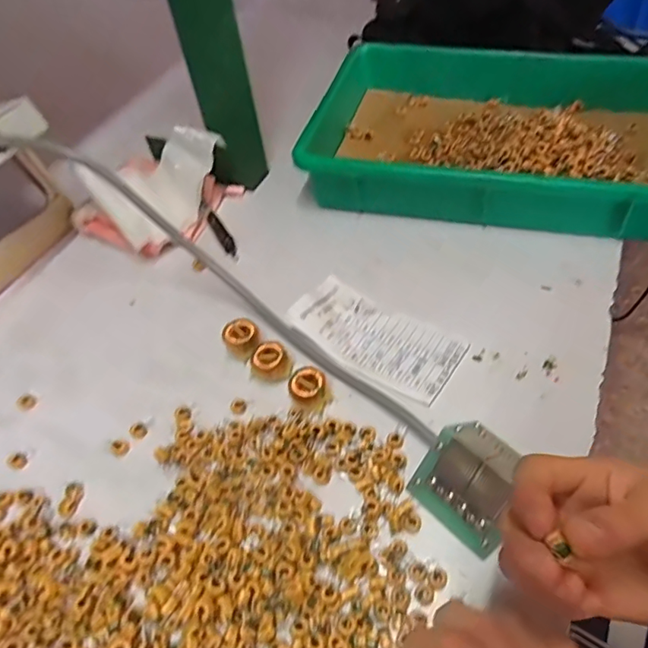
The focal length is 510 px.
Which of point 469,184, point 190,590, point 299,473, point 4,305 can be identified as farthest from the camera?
point 4,305

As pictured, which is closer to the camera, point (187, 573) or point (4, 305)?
point (187, 573)

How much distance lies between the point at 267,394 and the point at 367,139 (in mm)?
342

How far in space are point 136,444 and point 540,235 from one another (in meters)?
0.39

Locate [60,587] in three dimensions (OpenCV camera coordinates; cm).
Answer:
(-15.8, 16.0, 31.4)

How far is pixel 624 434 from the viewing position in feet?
3.48

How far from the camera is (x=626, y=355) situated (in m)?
1.22

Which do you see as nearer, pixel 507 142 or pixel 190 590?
pixel 190 590

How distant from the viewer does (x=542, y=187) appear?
1.442 ft

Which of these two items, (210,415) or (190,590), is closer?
(190,590)

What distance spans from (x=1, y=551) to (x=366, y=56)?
61.2 cm

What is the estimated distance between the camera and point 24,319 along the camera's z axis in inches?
19.57

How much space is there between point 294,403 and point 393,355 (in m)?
0.09

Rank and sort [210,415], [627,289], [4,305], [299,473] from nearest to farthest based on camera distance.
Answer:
[299,473], [210,415], [4,305], [627,289]

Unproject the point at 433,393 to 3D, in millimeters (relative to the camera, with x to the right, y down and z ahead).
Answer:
(82, 52, 375)

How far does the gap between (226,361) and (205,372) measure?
0.061 feet

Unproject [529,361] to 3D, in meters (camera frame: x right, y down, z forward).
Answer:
(0.162, 0.029, 0.387)

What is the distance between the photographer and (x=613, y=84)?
0.57 metres

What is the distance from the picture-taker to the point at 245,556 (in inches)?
11.99

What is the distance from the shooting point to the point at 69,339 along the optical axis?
18.67 inches

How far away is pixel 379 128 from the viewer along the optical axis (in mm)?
616

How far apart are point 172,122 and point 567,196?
0.42 metres

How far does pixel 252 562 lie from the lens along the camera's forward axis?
0.30m
